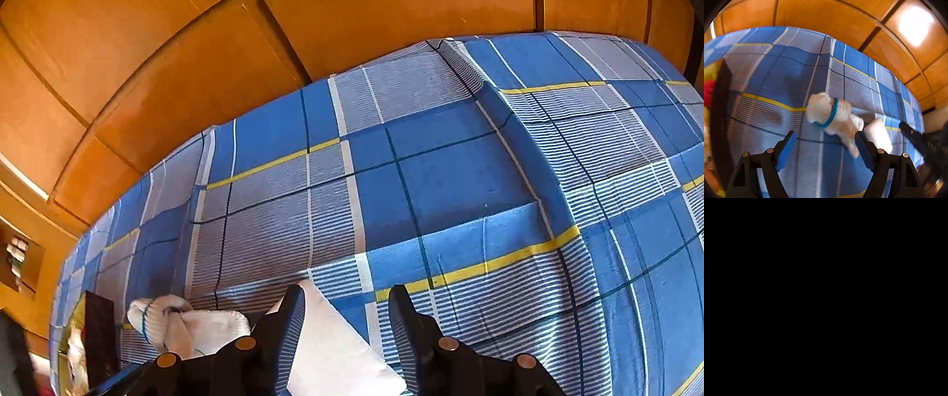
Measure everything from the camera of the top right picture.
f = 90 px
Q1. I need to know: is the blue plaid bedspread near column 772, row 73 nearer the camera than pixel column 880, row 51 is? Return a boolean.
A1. true

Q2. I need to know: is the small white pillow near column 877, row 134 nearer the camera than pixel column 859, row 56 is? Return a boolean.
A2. true

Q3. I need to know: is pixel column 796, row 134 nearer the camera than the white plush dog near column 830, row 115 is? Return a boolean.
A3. false

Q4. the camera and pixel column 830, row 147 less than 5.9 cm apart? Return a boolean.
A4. false

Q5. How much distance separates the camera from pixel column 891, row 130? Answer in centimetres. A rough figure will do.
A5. Close to 22 cm.

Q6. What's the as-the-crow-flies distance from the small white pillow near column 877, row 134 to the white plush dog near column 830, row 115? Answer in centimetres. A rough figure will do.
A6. I'd say 13 cm.

